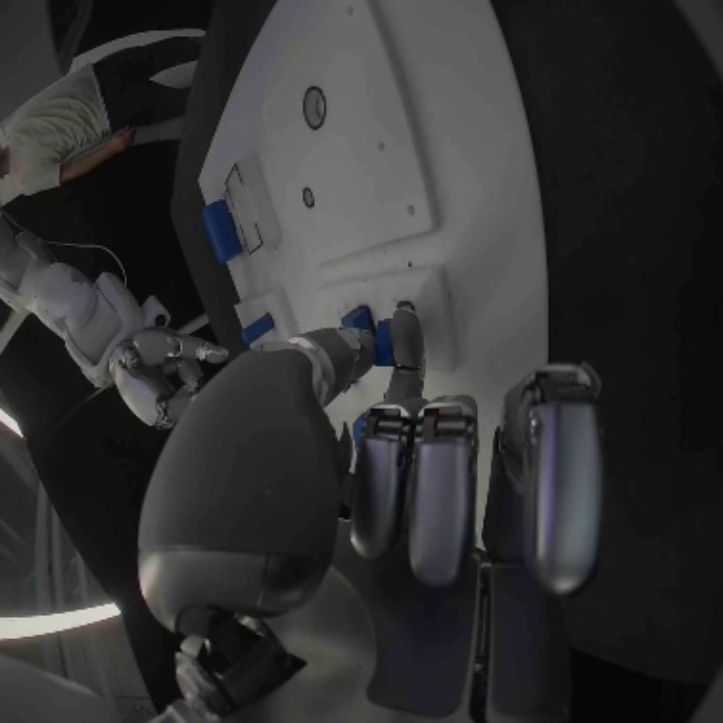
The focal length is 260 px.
Question: Checking: how far is the spot at (505, 271) from my camera right now (m)?
Answer: ~0.113m

Question: What's the distance from my viewpoint to the spot at (160, 422) (m)?
Answer: ~0.249m

Question: What's the depth of the spot at (484, 428) in this frame (m)?
Answer: ~0.158m

Question: Find the real distance, not the image one, between the spot at (559, 303) and the spot at (505, 271). (Unit: m)
Answer: ~0.029m

Question: Is the spot at (443, 221) in excess of 0.2m from the lens? Answer yes or no.
Answer: no

Question: whether the spot at (457, 244) is farther from the viewer than the spot at (559, 303)
Answer yes or no.
Answer: yes

